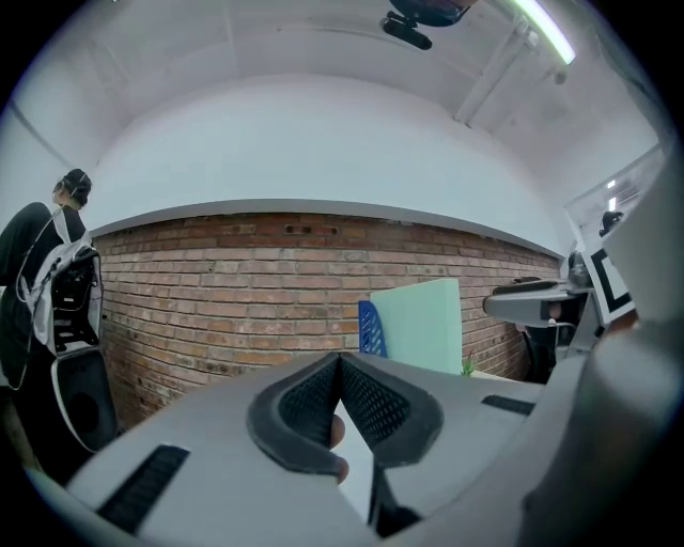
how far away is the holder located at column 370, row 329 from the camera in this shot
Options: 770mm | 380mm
380mm
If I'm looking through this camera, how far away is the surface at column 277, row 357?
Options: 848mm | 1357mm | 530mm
530mm
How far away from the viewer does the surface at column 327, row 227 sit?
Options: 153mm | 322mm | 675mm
675mm
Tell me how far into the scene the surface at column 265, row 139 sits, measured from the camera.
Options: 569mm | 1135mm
569mm
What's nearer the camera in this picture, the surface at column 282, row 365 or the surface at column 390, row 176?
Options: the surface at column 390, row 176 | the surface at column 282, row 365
the surface at column 282, row 365
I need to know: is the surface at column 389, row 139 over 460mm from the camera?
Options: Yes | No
Yes
